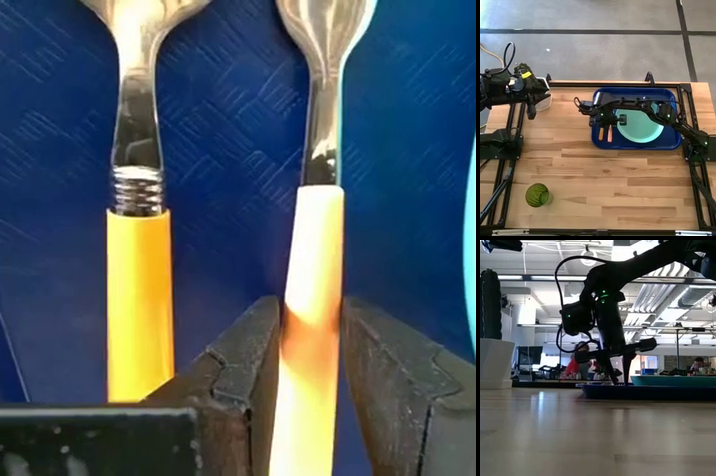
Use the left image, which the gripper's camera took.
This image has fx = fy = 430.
(1) What's the vertical misalignment between the gripper heading and the plate-side handle seen at (312, 252), seen in the wrist cam (mm)? Tell me briefly.
Solution: It's 16 millimeters up.
(2) Side offset from my fingertips to the plate-side handle seen at (312, 252) (mm)? Tell me briefly.
Solution: About 1 millimeter to the left, I think.
